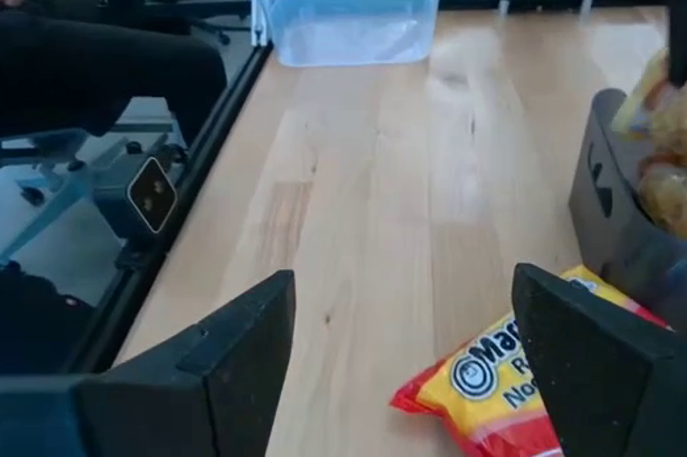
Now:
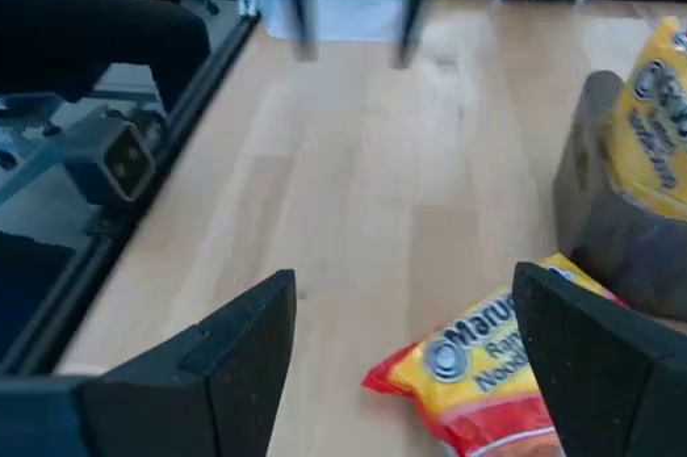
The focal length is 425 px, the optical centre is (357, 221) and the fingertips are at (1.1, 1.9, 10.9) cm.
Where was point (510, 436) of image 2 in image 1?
[544, 452]
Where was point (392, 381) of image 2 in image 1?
[420, 400]
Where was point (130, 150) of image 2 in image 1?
[156, 184]
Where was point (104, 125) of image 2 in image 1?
[129, 161]
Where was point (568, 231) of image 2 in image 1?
[590, 244]
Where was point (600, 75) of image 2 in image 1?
[607, 93]
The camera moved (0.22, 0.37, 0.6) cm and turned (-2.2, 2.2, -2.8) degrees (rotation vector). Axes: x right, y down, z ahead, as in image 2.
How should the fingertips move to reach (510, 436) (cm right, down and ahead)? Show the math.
In image 1: (544, 452)
Lens distortion: small
Corrected for the turn = (544, 452) rotated by (2.2, -2.2, 2.8) degrees = (511, 436)
Parallax in x = 511 - 510 = 1 px, too small to triangulate
Depth by eye: about 17.7 cm
Right of the camera = (x - centre x) * depth / focal length = (510 - 357) * 17.7 / 425 = 6.4 cm
Down from the camera = (y - centre y) * depth / focal length = (436 - 221) * 17.7 / 425 = 9.0 cm
Offset = (right, down, depth) - fingertips = (6.4, 9.0, 17.7) - (1.1, 1.9, 10.9) = (5.3, 7.1, 6.8) cm
Between the fingers? no
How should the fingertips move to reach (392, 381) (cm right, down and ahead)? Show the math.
In image 1: (420, 400)
Lens distortion: small
Corrected for the turn = (420, 400) rotated by (2.2, -2.2, 2.8) degrees = (394, 383)
Parallax in x = 394 - 392 = 2 px, too small to triangulate
Depth by eye: about 20.3 cm
Right of the camera = (x - centre x) * depth / focal length = (392 - 357) * 20.3 / 425 = 1.7 cm
Down from the camera = (y - centre y) * depth / focal length = (381 - 221) * 20.3 / 425 = 7.6 cm
Offset = (right, down, depth) - fingertips = (1.7, 7.6, 20.3) - (1.1, 1.9, 10.9) = (0.6, 5.7, 9.4) cm
Between the fingers? no
